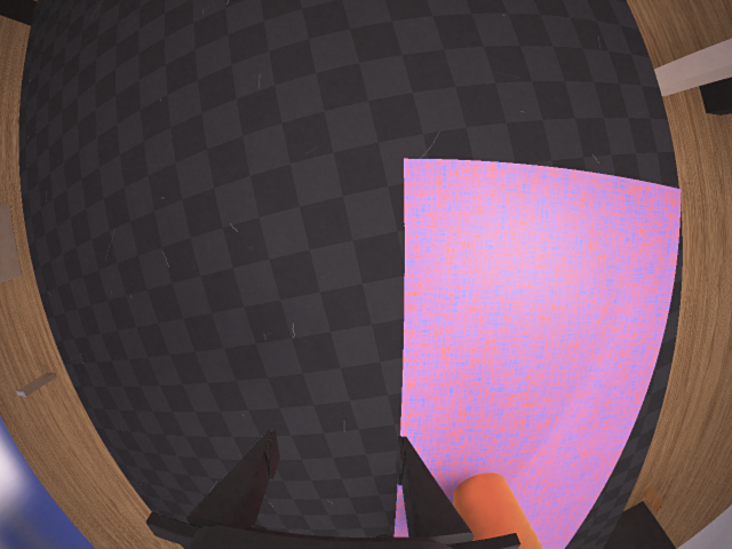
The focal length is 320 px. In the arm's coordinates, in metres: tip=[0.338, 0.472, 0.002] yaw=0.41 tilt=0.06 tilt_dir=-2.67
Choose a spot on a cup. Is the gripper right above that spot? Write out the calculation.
Cup: pixel (493, 509)
Where the gripper would land: (354, 356)
Gap right in the picture: about 0.114 m
Gap up in the picture: about -0.117 m
Picture right, in the arm's axes = (cos(yaw), sin(yaw)) = (cos(0.41), sin(0.41)) = (0.917, 0.399)
Picture up, in the arm's axes = (-sin(yaw), cos(yaw)) = (-0.399, 0.917)
Move = gap right * picture right + gap up * picture up = 0.114 * (0.917, 0.399) + (-0.117) * (-0.399, 0.917) = (0.151, -0.062) m
Goal = tip + move = (0.338, 0.472) + (0.151, -0.062) = (0.489, 0.410) m
Length of the move = sqrt(0.151^2 + (-0.062)^2) = 0.163 m
Lined up (within 0.02 m)? 0.163 >= 0.02, so no
